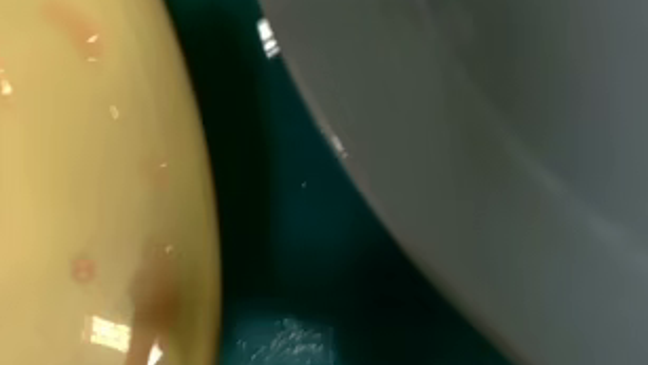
Q1. Could you estimate how far the spot at x=541, y=79 is from the camera? No need to be exact.
A1. approximately 9 centimeters

Q2. i need the depth for the spot at x=530, y=53
No need to be exact.
A2. approximately 9 centimeters

Q3. I want to know how far the spot at x=357, y=342 is from the camera. No need to be exact.
A3. approximately 10 centimeters

Q4. Need depth of the spot at x=566, y=150 from the camera. No need to be exact.
A4. approximately 9 centimeters

Q5. Camera-to-spot at x=596, y=123 range? No need to be exact.
A5. approximately 9 centimeters

